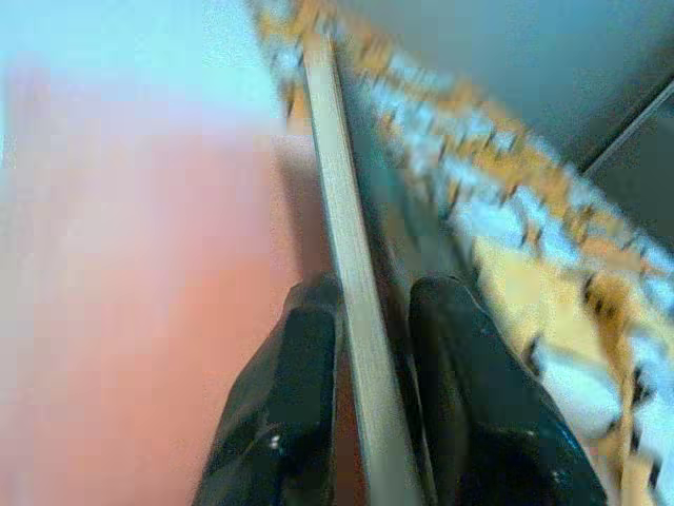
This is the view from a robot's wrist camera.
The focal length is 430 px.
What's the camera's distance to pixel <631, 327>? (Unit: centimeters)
40.3 cm.
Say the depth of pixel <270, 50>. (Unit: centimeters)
69.6 cm.
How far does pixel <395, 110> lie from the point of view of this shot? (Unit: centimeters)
78.0 cm.
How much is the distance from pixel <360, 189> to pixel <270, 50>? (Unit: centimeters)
66.6 cm.
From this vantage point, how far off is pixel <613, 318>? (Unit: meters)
0.426 m.
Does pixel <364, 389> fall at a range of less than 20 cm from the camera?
Yes.
